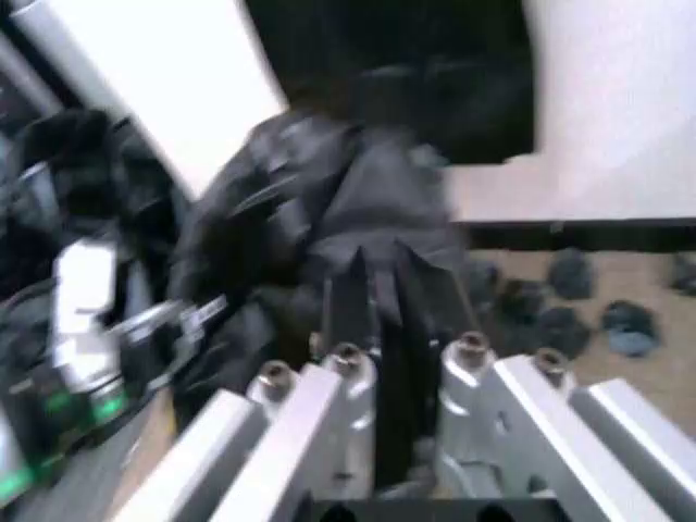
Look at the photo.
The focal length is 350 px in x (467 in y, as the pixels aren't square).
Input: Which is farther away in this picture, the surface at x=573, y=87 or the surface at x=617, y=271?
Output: The surface at x=617, y=271
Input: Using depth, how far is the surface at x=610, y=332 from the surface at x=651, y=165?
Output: 17.8 centimeters
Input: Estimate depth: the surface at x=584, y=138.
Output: 44.9 centimeters
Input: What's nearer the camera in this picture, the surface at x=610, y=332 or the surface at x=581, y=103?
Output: The surface at x=581, y=103
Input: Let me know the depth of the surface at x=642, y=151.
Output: 43.3 centimeters
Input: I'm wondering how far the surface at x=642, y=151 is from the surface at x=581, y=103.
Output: 9.2 centimeters
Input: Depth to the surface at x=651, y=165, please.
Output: 44.0 centimeters
